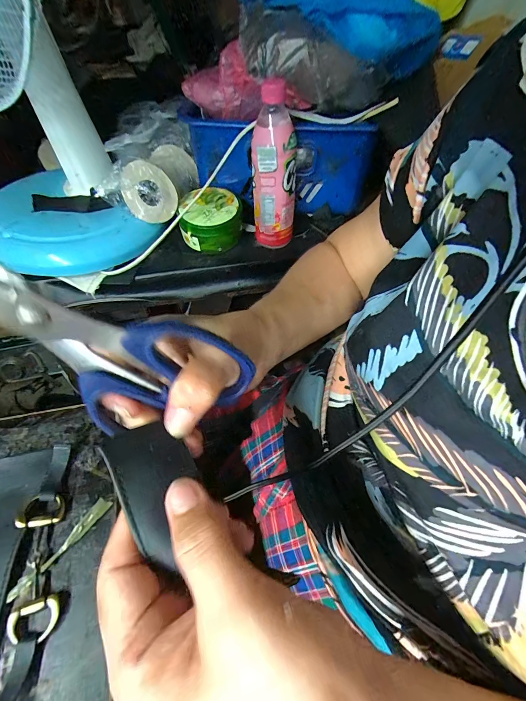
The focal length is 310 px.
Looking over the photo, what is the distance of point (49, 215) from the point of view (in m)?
0.49

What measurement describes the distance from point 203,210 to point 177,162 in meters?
0.11

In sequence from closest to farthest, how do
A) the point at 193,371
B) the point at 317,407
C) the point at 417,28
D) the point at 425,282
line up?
the point at 193,371 → the point at 425,282 → the point at 317,407 → the point at 417,28

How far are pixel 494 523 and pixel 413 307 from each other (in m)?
0.12

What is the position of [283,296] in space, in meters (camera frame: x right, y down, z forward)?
(0.017, -0.045, 0.258)

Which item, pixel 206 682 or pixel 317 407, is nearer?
pixel 206 682

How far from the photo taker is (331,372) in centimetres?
29.7

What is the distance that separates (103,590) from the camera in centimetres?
11.7

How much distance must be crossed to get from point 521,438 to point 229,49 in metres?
0.58

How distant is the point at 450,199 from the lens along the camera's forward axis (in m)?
0.19

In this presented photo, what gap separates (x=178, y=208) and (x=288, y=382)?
34.3cm

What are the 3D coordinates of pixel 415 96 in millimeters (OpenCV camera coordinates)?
(220, -366, 451)

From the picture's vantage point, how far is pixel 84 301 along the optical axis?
1.620 feet

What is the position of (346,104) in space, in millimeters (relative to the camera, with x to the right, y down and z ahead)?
(120, -356, 451)

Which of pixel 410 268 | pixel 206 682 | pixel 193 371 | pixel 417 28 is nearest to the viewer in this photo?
pixel 206 682

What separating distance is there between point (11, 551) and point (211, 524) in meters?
0.15

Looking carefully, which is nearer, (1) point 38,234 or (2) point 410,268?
(2) point 410,268

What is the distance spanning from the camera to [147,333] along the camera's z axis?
14.4 centimetres

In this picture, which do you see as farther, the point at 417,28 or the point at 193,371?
the point at 417,28

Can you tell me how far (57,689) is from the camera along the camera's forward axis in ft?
0.51

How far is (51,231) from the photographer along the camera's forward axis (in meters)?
0.46

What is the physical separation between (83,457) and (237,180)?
0.46 metres

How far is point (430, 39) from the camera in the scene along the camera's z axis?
406 millimetres
